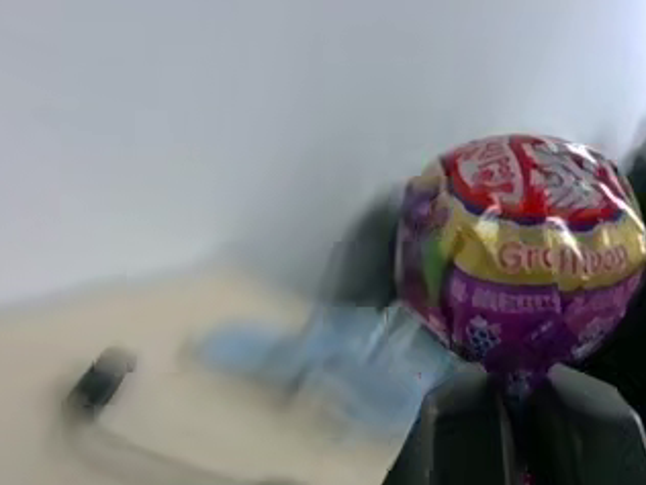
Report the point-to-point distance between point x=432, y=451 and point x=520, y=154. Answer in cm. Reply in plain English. It comes to 4.0 centimeters.
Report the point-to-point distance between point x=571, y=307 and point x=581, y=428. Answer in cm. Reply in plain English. It comes to 1.5 centimeters.
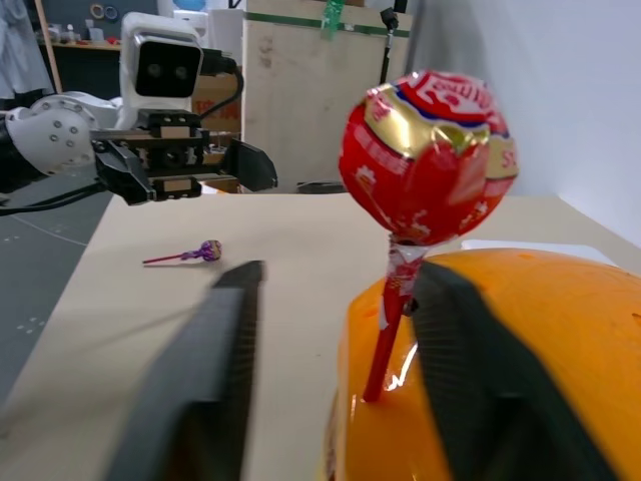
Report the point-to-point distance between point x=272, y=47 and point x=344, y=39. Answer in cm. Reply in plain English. It comes to 17.8 centimeters.
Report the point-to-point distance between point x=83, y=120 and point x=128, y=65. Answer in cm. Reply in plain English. It comes to 9.3 centimeters.
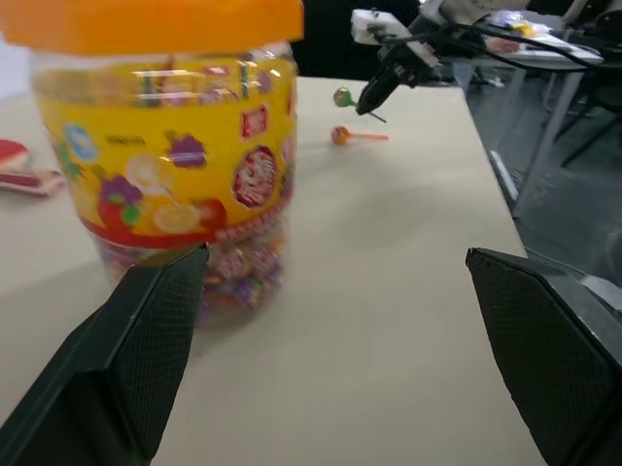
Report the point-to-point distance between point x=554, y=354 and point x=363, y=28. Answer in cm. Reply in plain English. It comes to 46.6 centimeters.
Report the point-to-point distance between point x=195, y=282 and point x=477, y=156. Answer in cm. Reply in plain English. It comes to 48.9 centimeters.
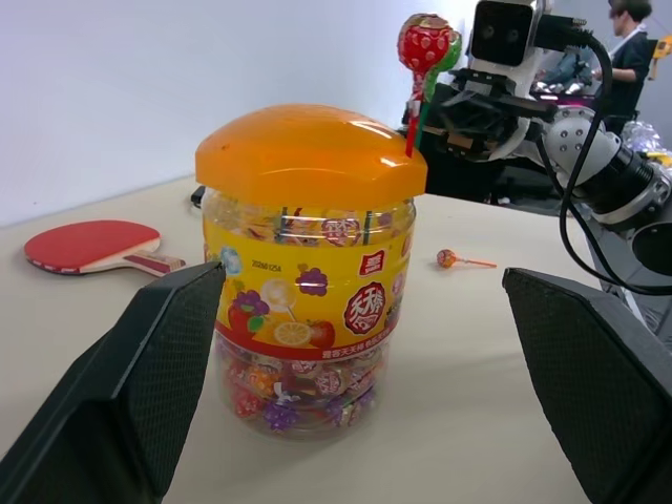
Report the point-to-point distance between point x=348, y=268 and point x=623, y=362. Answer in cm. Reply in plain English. It comes to 16.6 centimeters.
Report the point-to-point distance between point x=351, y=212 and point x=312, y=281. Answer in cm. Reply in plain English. It comes to 4.4 centimeters.
